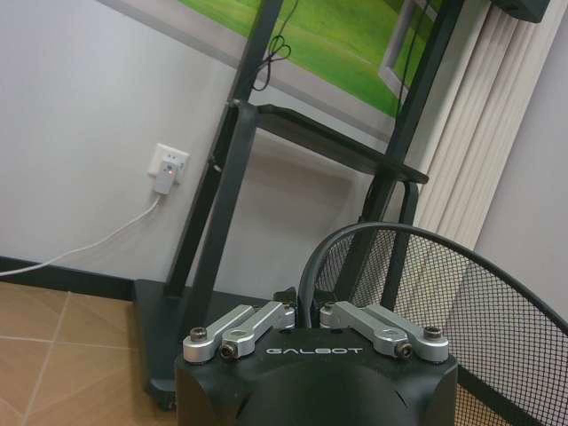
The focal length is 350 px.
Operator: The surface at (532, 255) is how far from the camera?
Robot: 111.9 cm
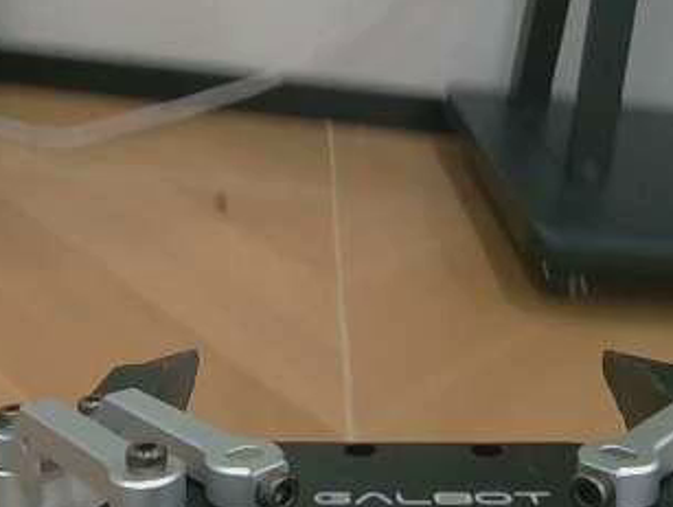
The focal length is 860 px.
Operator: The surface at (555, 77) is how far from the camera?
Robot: 111.0 cm
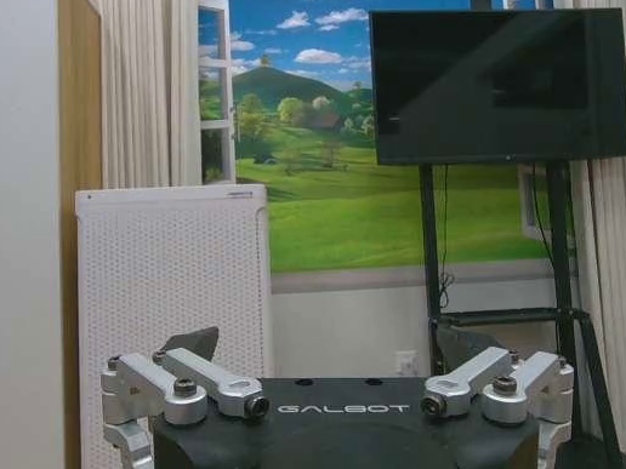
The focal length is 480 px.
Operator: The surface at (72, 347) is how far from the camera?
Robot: 142.8 cm
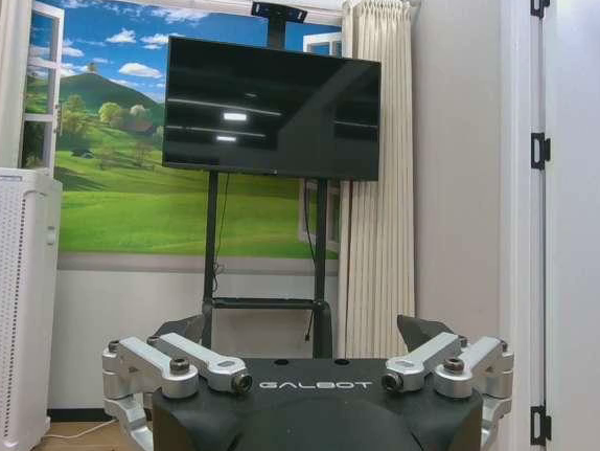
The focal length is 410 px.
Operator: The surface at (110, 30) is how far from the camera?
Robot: 192.5 cm
